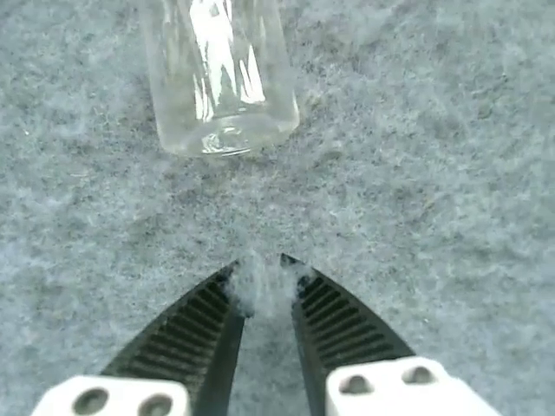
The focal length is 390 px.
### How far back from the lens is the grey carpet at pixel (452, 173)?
13.3 cm

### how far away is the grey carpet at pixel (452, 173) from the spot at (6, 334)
16.5 cm

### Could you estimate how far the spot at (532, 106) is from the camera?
13.3 cm

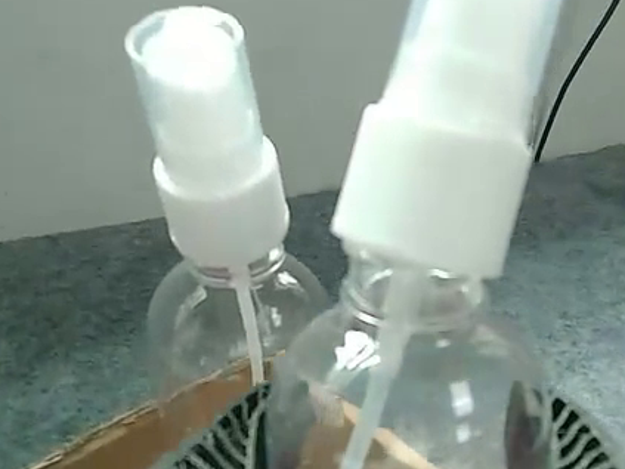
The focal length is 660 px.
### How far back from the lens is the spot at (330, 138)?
38.4 cm

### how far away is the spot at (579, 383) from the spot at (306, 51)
21.4 cm

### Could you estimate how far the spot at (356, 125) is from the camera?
38.5 cm

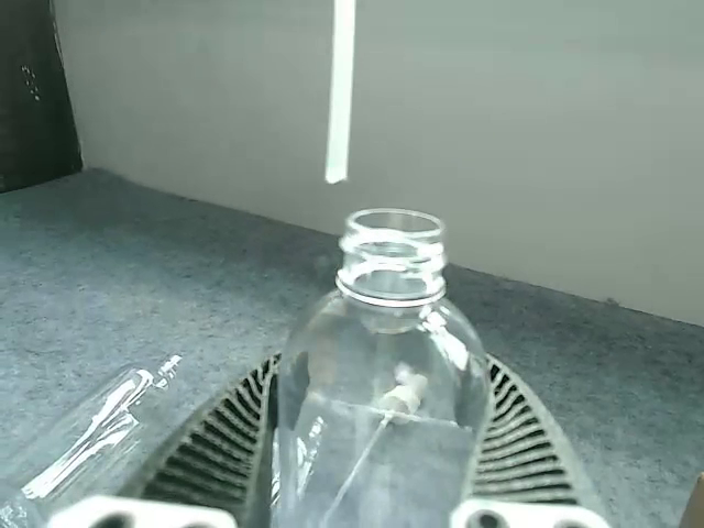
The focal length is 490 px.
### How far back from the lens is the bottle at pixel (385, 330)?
9.8 cm

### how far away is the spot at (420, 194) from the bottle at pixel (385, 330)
40.7 cm

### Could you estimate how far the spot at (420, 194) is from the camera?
49.4 cm

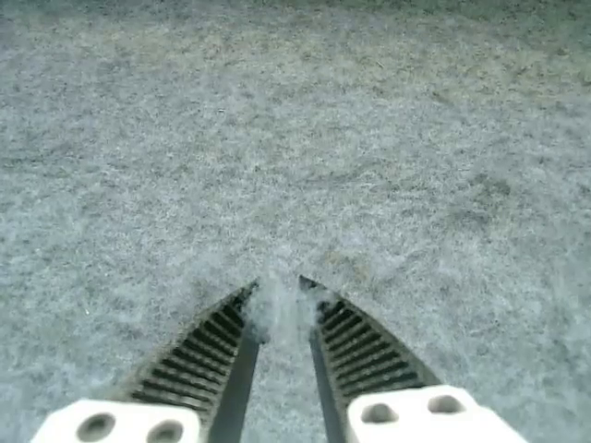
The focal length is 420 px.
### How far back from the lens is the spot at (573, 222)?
19.6 cm

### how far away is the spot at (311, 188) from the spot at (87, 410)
14.5 cm

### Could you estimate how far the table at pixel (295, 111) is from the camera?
22.7 cm

